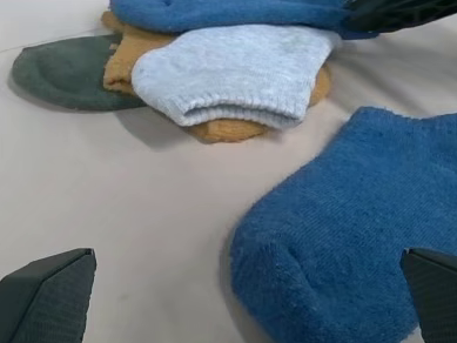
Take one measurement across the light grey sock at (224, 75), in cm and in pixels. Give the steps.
True size ≈ 9.2 cm
Endpoints: (133, 73), (315, 77)
Size in pixels = √((315 − 133)² + (77 − 73)²) = 182 px
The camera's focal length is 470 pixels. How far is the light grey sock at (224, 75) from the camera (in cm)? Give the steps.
Distance = focal length × true size ÷ size in pixels = 470 × 9.2 ÷ 182 = 23.8 cm
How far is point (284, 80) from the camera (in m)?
0.229
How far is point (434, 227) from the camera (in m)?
0.181
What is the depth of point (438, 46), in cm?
32.0
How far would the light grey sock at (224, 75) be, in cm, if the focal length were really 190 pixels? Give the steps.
Distance = focal length × true size ÷ size in pixels = 190 × 9.2 ÷ 182 = 9.6 cm
